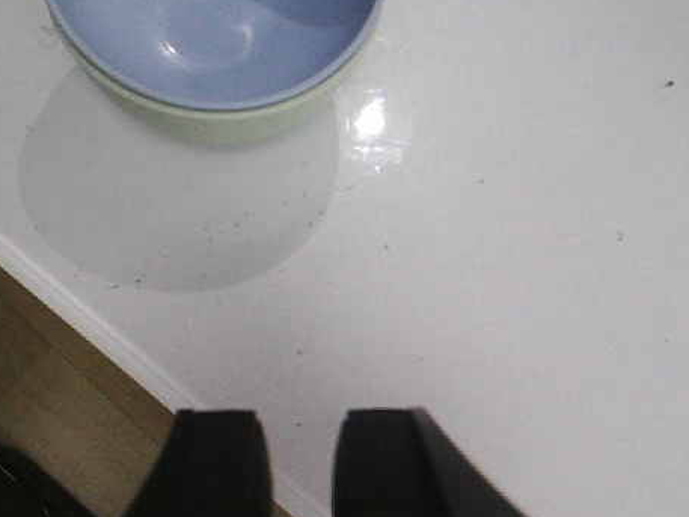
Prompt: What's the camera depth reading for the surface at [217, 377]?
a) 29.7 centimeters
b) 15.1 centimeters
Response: a

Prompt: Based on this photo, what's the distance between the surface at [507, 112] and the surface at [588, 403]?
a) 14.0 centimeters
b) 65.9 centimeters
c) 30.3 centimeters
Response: a

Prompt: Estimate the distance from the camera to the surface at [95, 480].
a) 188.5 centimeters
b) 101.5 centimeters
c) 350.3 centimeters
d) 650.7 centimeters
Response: b

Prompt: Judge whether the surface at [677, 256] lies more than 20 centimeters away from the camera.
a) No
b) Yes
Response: b

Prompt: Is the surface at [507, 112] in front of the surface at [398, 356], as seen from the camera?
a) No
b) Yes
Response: a

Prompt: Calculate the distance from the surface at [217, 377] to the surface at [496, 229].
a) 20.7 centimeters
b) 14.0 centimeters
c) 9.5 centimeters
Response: b

